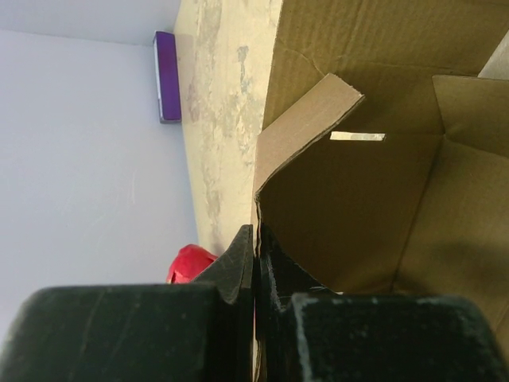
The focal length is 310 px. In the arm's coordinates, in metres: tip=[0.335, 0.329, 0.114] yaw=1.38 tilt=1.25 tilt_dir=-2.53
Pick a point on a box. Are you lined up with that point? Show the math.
Box: at (391, 207)
Where the gripper would land, going straight down: (328, 224)
Error right in the picture ≈ 0.003 m
Error up in the picture ≈ 0.006 m
Picture right, in the arm's axes = (cos(yaw), sin(yaw)) = (cos(1.38), sin(1.38)) = (0.190, 0.982)
Picture up, in the arm's axes = (-sin(yaw), cos(yaw)) = (-0.982, 0.190)
Move = error right * picture right + error up * picture up = 0.003 * (0.190, 0.982) + 0.006 * (-0.982, 0.190) = (-0.005, 0.004) m
Goal = tip + move = (0.335, 0.329) + (-0.005, 0.004) = (0.330, 0.333) m
Length of the move = sqrt((-0.005)^2 + 0.004^2) = 0.006 m
Lined up (within 0.02 m)? 0.006 < 0.02, so yes
